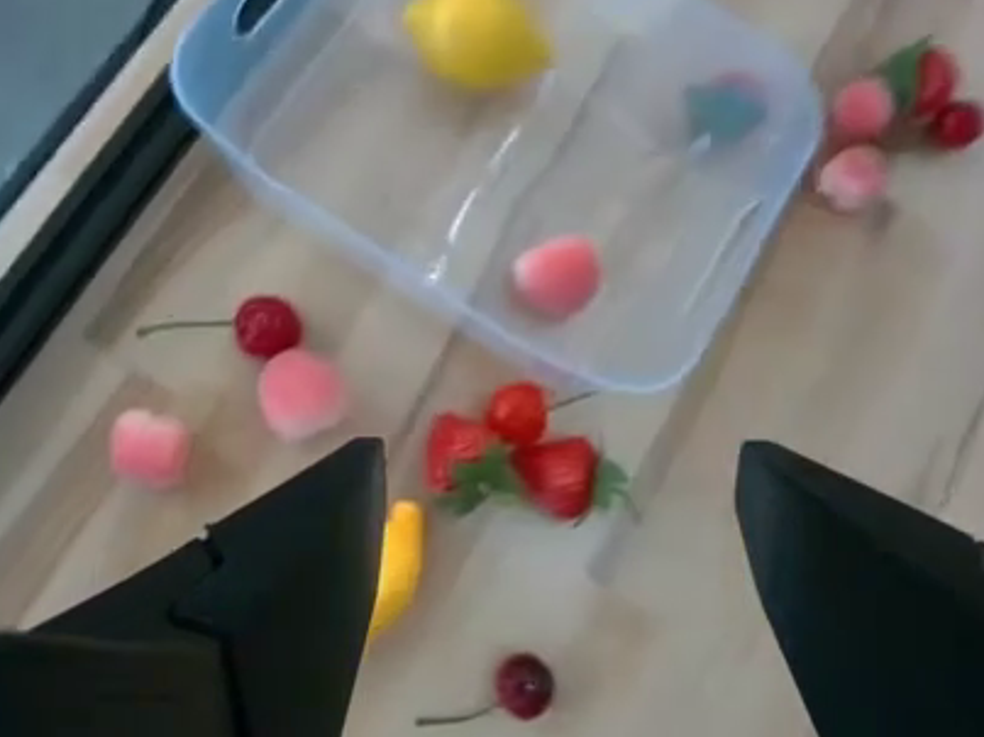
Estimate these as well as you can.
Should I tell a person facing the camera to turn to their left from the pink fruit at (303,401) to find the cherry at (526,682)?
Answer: yes
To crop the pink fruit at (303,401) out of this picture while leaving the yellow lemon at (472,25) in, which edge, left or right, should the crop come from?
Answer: left
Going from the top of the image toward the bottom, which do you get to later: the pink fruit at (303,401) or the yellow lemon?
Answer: the pink fruit
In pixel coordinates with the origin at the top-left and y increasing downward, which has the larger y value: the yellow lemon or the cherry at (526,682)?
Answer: the cherry
